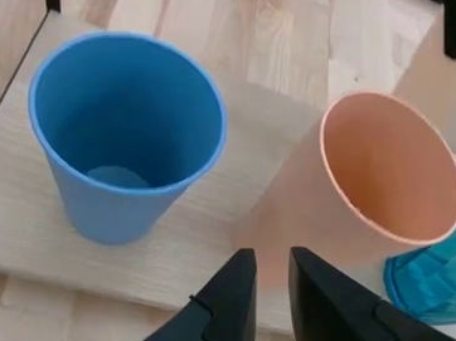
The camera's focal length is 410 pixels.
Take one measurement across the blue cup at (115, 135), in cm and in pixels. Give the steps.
Real size ≈ 8.0 cm
Edge pixels: (48, 161), (219, 95)
Apparent size = √((219 - 48)² + (161 - 95)²) = 183 px
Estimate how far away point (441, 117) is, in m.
0.306
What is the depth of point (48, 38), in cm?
29.2
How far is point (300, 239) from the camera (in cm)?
19.8
